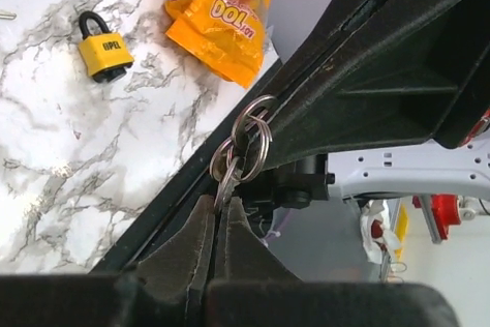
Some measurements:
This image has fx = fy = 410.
To list the orange snack packet at pixel 218,2 after the marble when naming things across the image from one edge to the other, which edge, right or left, do you begin at?
Answer: left
Moving the center of a region of interest from the orange snack packet at pixel 218,2 over to the marble, is the horizontal move to the right or left?
Answer: left
With y measured downward from the top of the image, whose center has the higher y number, the orange snack packet at pixel 218,2 or the marble?
Answer: the marble
